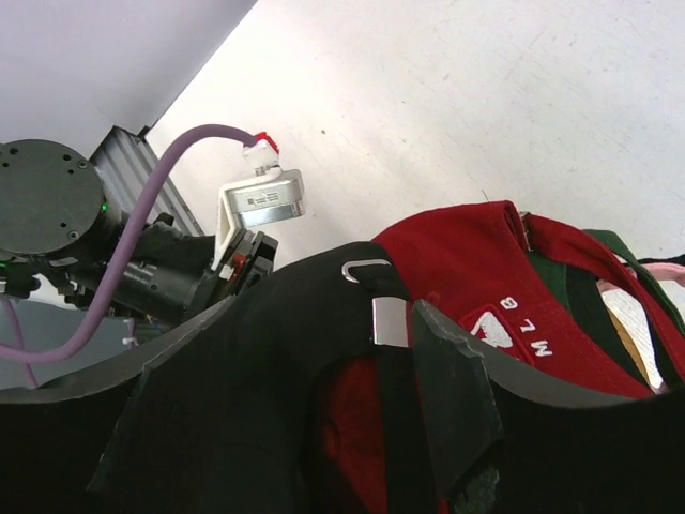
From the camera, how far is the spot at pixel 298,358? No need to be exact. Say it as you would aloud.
fifteen centimetres
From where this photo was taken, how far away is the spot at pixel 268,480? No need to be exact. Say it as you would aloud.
thirteen centimetres
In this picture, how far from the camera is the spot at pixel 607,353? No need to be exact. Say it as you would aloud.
sixteen centimetres
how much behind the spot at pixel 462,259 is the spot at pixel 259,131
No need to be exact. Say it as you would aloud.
thirty-seven centimetres
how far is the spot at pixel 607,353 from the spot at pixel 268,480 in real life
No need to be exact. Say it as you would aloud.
thirteen centimetres
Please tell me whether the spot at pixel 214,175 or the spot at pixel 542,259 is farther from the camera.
the spot at pixel 214,175
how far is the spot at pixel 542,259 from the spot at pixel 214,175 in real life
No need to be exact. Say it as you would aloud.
forty-nine centimetres
